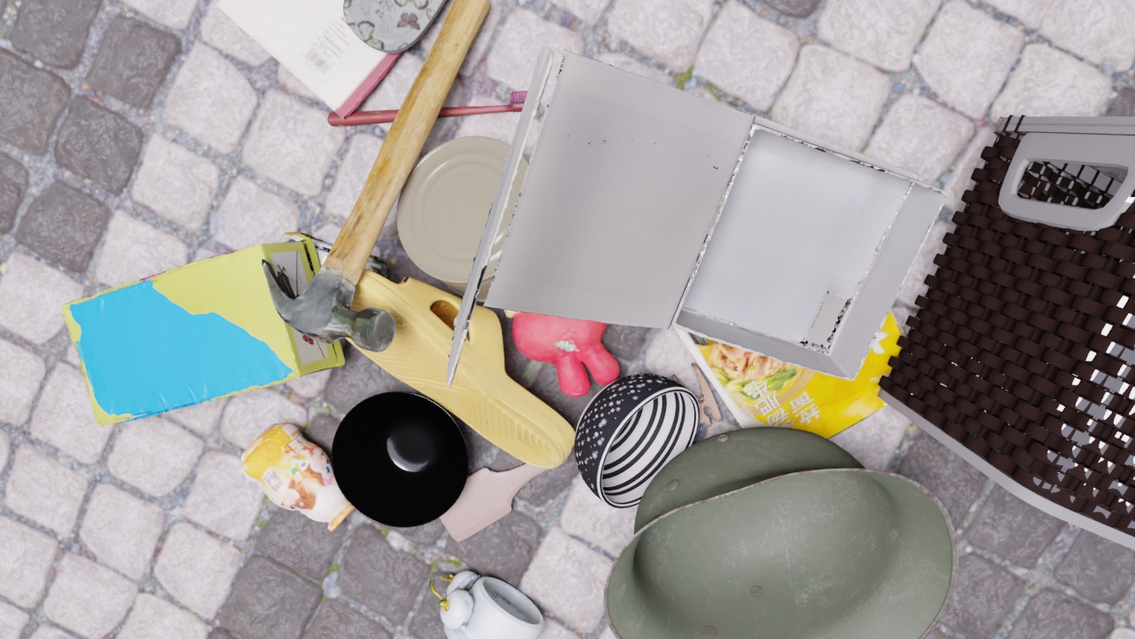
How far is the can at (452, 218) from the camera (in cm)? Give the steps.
Edge pixels: (500, 139), (449, 288)
Physical span across the line of sight ≈ 13.3 cm
Apparent span = √((500 − 449)² + (288 − 139)²) = 157 px
Focal length ≈ 810 px
Depth = focal length × physical span ÷ apparent span = 810 × 13.3 ÷ 157 = 68.6 cm
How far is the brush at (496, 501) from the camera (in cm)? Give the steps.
Edge pixels: (527, 464), (458, 542)
Physical span across the line of sight ≈ 9.8 cm
Apparent span = √((527 − 458)² + (542 − 464)²) = 104 px
Depth = focal length × physical span ÷ apparent span = 810 × 9.8 ÷ 104 = 76.3 cm
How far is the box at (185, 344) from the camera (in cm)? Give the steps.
Edge pixels: (68, 332), (319, 265)
Physical span across the line of sight ≈ 23.0 cm
Apparent span = √((319 − 68)² + (332 − 265)²) = 260 px
Depth = focal length × physical span ÷ apparent span = 810 × 23.0 ÷ 260 = 71.7 cm
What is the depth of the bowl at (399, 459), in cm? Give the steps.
Edge pixels: (331, 459), (468, 459)
Physical span across the line of sight ≈ 12.6 cm
Apparent span = 468 − 331 = 137 px
Depth = focal length × physical span ÷ apparent span = 810 × 12.6 ÷ 137 = 74.5 cm
